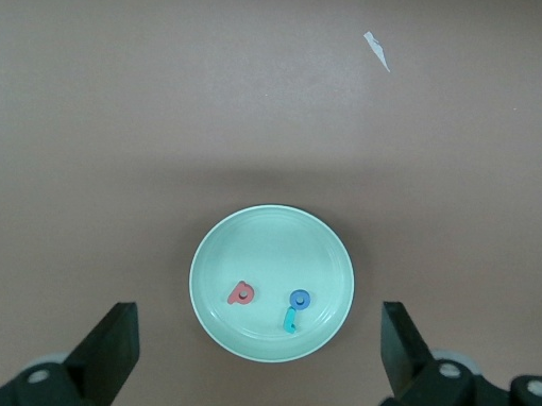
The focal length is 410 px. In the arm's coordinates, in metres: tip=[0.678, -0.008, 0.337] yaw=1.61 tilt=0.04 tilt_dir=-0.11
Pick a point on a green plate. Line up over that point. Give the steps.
Green plate: at (208, 268)
Spot straight below the gripper: (280, 172)
Offset right in the image ~ -0.090 m
Offset up in the image ~ -0.116 m
Image right, in the arm's axes = (cos(yaw), sin(yaw)) = (cos(1.61), sin(1.61)) = (-0.039, 0.999)
Image up, in the arm's axes = (-sin(yaw), cos(yaw)) = (-0.999, -0.039)
Move = offset right * image right + offset up * image up = -0.090 * (-0.039, 0.999) + (-0.116) * (-0.999, -0.039) = (0.119, -0.085) m
Goal = tip + move = (0.678, -0.008) + (0.119, -0.085) = (0.797, -0.093) m
Distance to move = sqrt(0.119**2 + (-0.085)**2) = 0.146 m
Lined up before the move (within 0.02 m)? 0.146 >= 0.02, so no
